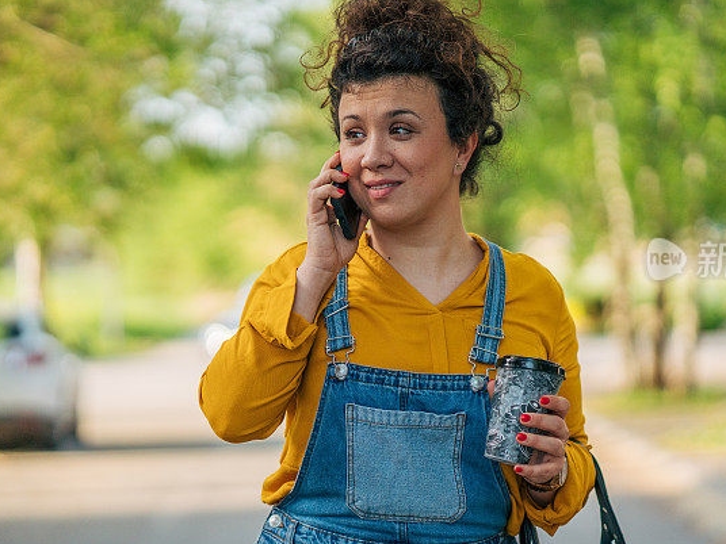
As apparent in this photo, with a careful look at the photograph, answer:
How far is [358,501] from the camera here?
2200mm

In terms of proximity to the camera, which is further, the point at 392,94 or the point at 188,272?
the point at 188,272

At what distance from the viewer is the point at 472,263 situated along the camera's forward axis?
239 cm

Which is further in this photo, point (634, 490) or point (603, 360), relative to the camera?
point (603, 360)

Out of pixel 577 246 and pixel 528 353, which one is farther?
pixel 577 246

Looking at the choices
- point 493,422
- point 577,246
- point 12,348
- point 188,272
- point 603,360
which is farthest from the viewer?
point 188,272

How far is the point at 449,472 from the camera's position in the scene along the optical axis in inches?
87.4

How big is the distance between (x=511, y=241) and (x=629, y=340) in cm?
1584

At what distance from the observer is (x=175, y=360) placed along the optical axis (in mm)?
32753

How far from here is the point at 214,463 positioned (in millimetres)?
11985

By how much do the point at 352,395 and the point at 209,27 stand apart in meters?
13.5

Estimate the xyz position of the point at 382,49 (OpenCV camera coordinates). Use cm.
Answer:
(4, -42, 227)

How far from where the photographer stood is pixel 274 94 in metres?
16.2

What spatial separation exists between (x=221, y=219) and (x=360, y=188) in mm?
64999

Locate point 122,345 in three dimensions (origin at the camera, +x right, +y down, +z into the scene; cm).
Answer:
(-769, 236, 3926)

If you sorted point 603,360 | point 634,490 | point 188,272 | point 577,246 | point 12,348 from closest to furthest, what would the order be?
point 634,490 → point 12,348 → point 577,246 → point 603,360 → point 188,272

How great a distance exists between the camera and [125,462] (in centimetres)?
1219

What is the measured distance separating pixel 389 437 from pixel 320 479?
15 centimetres

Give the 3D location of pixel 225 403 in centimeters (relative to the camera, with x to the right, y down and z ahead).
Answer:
(-25, 24, 220)

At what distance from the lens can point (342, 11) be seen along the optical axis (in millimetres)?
2462

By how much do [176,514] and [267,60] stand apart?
8.04 meters

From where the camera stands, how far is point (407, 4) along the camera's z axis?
236 centimetres

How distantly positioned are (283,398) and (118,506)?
7757 millimetres
